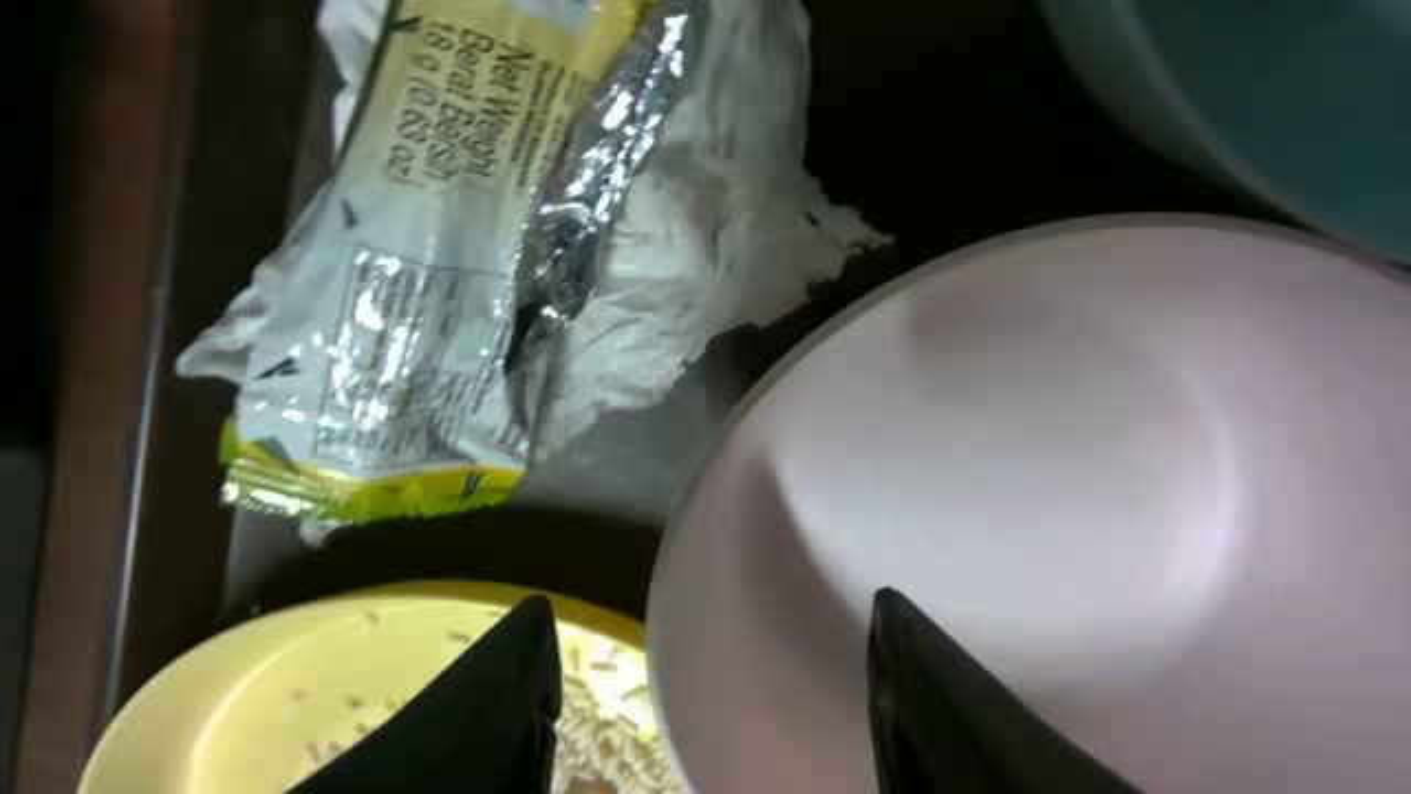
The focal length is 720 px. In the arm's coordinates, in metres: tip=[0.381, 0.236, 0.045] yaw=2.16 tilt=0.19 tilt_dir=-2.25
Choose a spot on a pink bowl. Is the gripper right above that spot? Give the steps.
Pink bowl: pixel (1037, 486)
Where the gripper would land: (706, 577)
Offset right in the image ≈ 0.064 m
Offset up in the image ≈ 0.005 m
Image right, in the arm's axes = (cos(yaw), sin(yaw)) = (cos(2.16), sin(2.16)) = (-0.556, 0.831)
Image up, in the arm's axes = (-sin(yaw), cos(yaw)) = (-0.831, -0.556)
Move = offset right * image right + offset up * image up = 0.064 * (-0.556, 0.831) + 0.005 * (-0.831, -0.556) = (-0.040, 0.050) m
Target = tip + move = (0.381, 0.236) + (-0.040, 0.050) = (0.341, 0.286) m
Distance to move = sqrt((-0.040)^2 + 0.050^2) = 0.064 m
Lined up (within 0.02 m)? 0.064 >= 0.02, so no
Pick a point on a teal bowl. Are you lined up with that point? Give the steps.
Teal bowl: pixel (1257, 89)
Where the gripper would land: (706, 577)
Offset right in the image ≈ 0.090 m
Offset up in the image ≈ 0.078 m
Image right, in the arm's axes = (cos(yaw), sin(yaw)) = (cos(2.16), sin(2.16)) = (-0.556, 0.831)
Image up, in the arm's axes = (-sin(yaw), cos(yaw)) = (-0.831, -0.556)
Move = offset right * image right + offset up * image up = 0.090 * (-0.556, 0.831) + 0.078 * (-0.831, -0.556) = (-0.115, 0.031) m
Target = tip + move = (0.381, 0.236) + (-0.115, 0.031) = (0.266, 0.267) m
Distance to move = sqrt((-0.115)^2 + 0.031^2) = 0.119 m
Lined up (within 0.02 m)? 0.119 >= 0.02, so no
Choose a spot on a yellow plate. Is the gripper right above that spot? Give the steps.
Yellow plate: pixel (263, 706)
Where the gripper would land: (706, 577)
Offset right in the image ≈ -0.104 m
Offset up in the image ≈ -0.055 m
Image right, in the arm's axes = (cos(yaw), sin(yaw)) = (cos(2.16), sin(2.16)) = (-0.556, 0.831)
Image up, in the arm's axes = (-sin(yaw), cos(yaw)) = (-0.831, -0.556)
Move = offset right * image right + offset up * image up = -0.104 * (-0.556, 0.831) + (-0.055) * (-0.831, -0.556) = (0.104, -0.056) m
Target = tip + move = (0.381, 0.236) + (0.104, -0.056) = (0.485, 0.180) m
Distance to move = sqrt(0.104^2 + (-0.056)^2) = 0.118 m
Lined up (within 0.02 m)? 0.118 >= 0.02, so no
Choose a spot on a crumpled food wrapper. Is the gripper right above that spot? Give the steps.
Crumpled food wrapper: pixel (488, 263)
Where the gripper would land: (706, 577)
Offset right in the image ≈ -0.033 m
Offset up in the image ≈ 0.050 m
Image right, in the arm's axes = (cos(yaw), sin(yaw)) = (cos(2.16), sin(2.16)) = (-0.556, 0.831)
Image up, in the arm's axes = (-sin(yaw), cos(yaw)) = (-0.831, -0.556)
Move = offset right * image right + offset up * image up = -0.033 * (-0.556, 0.831) + 0.050 * (-0.831, -0.556) = (-0.023, -0.055) m
Target = tip + move = (0.381, 0.236) + (-0.023, -0.055) = (0.358, 0.181) m
Distance to move = sqrt((-0.023)^2 + (-0.055)^2) = 0.060 m
Lined up (within 0.02 m)? 0.060 >= 0.02, so no
